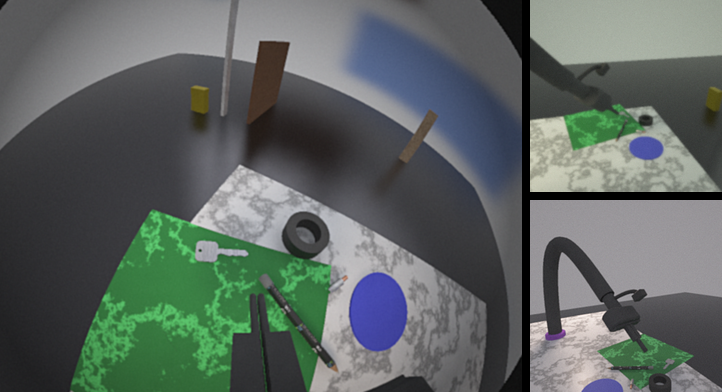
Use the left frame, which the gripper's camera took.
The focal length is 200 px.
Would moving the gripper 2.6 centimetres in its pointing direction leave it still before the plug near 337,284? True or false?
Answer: True.
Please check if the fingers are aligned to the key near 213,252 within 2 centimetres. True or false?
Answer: False.
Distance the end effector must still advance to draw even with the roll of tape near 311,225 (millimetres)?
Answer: ~92 millimetres.
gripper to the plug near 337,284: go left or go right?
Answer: Right.
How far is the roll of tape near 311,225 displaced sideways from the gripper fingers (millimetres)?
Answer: Right 73 millimetres.
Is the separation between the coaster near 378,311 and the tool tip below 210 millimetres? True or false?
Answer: True.
